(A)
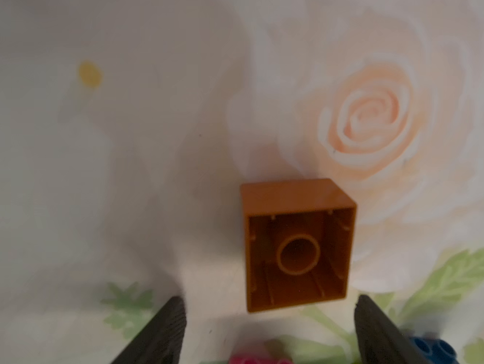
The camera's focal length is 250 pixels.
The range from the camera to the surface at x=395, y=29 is 0.071m.
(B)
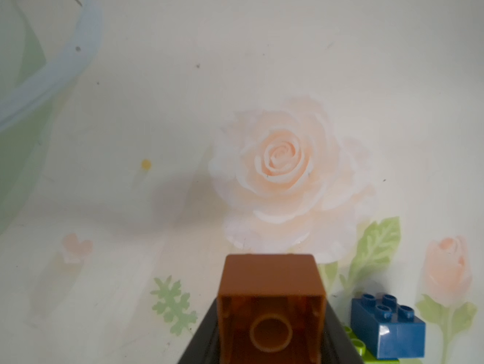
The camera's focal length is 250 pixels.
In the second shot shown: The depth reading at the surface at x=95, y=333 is 0.165m.
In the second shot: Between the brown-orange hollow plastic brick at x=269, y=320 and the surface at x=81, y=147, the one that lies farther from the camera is the surface at x=81, y=147.
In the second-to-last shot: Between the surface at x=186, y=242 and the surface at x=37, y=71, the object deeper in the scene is the surface at x=186, y=242.
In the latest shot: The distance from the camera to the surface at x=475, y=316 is 0.176m.
